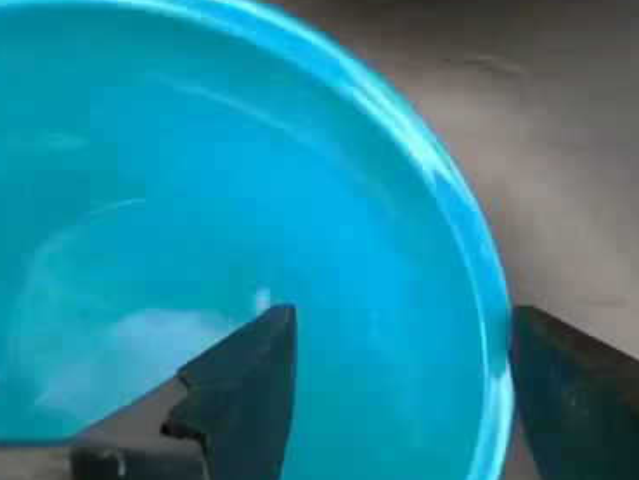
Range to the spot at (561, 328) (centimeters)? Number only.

9.0

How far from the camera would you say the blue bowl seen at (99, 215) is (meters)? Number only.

0.136

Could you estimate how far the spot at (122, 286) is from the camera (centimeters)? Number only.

13.9

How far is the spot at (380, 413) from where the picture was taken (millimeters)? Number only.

120

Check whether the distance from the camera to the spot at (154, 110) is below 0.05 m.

no

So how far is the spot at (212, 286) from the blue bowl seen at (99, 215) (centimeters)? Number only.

3.2

